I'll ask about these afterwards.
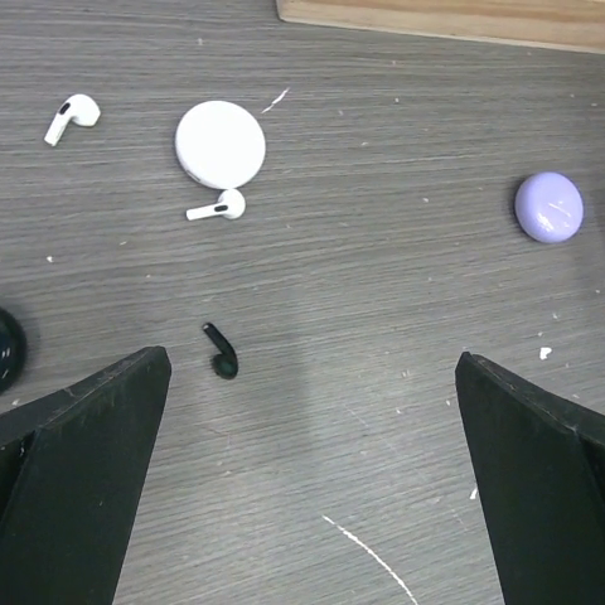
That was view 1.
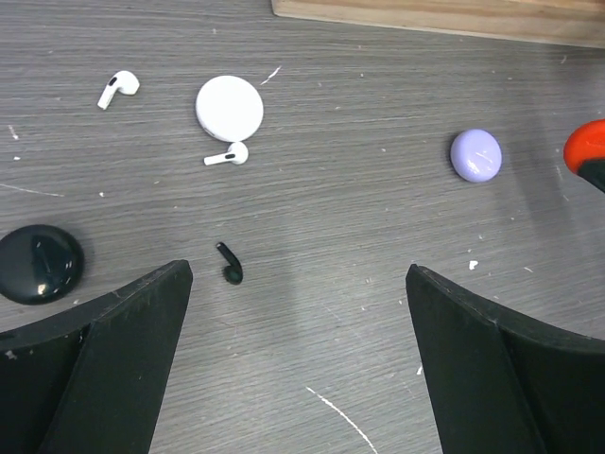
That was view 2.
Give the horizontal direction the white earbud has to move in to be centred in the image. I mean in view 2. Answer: right
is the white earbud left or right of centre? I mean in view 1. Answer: left
